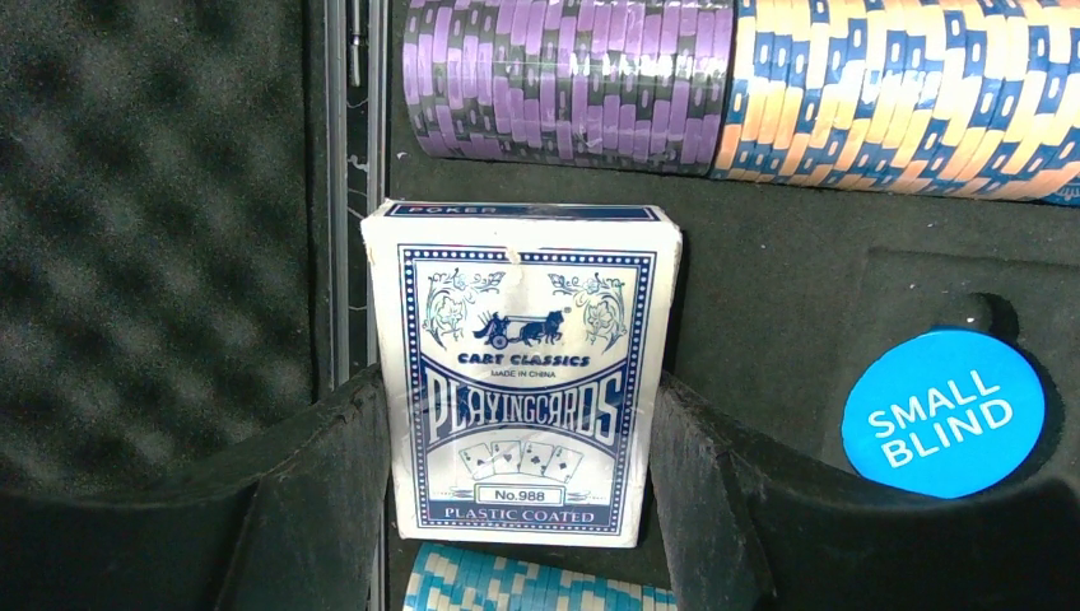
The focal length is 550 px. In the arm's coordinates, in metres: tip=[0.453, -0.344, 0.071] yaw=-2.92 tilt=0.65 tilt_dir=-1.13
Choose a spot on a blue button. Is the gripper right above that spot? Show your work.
Blue button: pixel (946, 401)
Going straight down, the gripper lands at: (521, 376)
Offset right in the picture ≈ 0.113 m
Offset up in the picture ≈ -0.005 m
Picture right, in the arm's axes = (cos(yaw), sin(yaw)) = (cos(-2.92), sin(-2.92)) = (-0.976, -0.220)
Picture up, in the arm's axes = (-sin(yaw), cos(yaw)) = (0.220, -0.976)
Move = offset right * picture right + offset up * picture up = 0.113 * (-0.976, -0.220) + (-0.005) * (0.220, -0.976) = (-0.111, -0.020) m
New position = tip + move = (0.453, -0.344) + (-0.111, -0.020) = (0.342, -0.364) m
Distance to move = sqrt((-0.111)^2 + (-0.020)^2) = 0.113 m
Lined up (within 0.02 m)? 0.113 >= 0.02, so no
